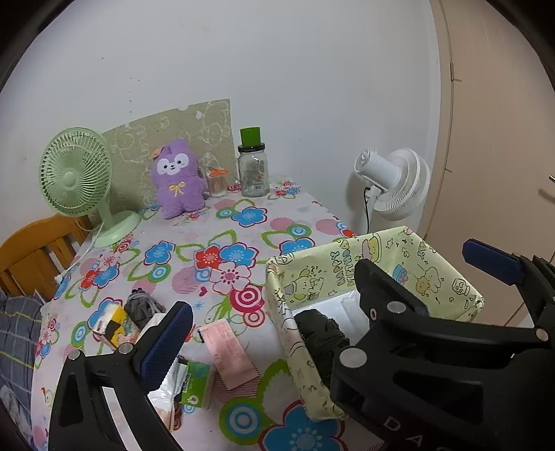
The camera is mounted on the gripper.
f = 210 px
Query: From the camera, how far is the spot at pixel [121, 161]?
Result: Roughly 48.9cm.
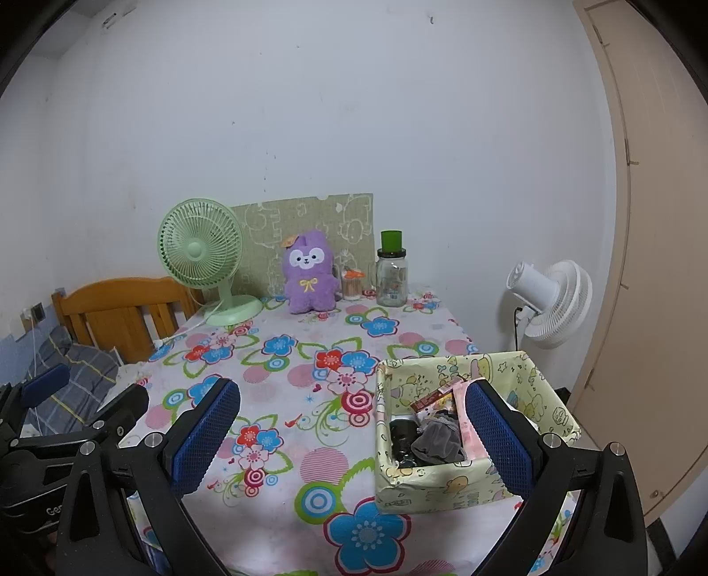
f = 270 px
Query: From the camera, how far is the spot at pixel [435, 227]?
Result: Roughly 76.4cm.
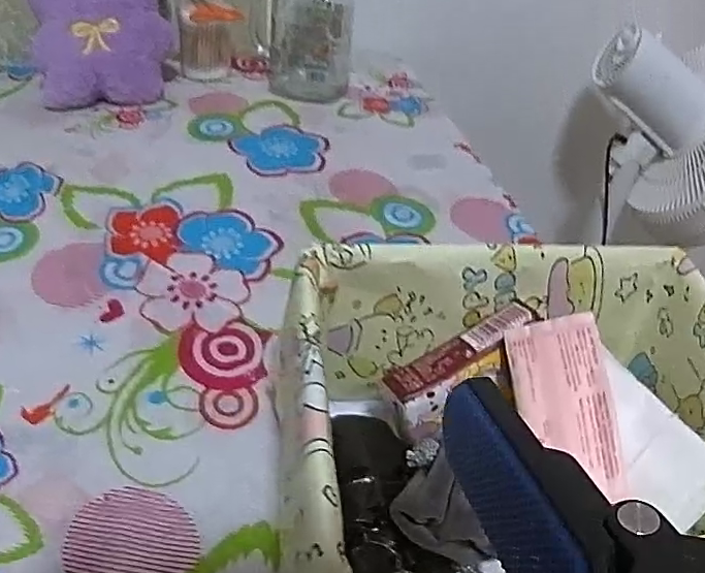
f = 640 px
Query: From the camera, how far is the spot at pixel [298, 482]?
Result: Roughly 18.6cm.
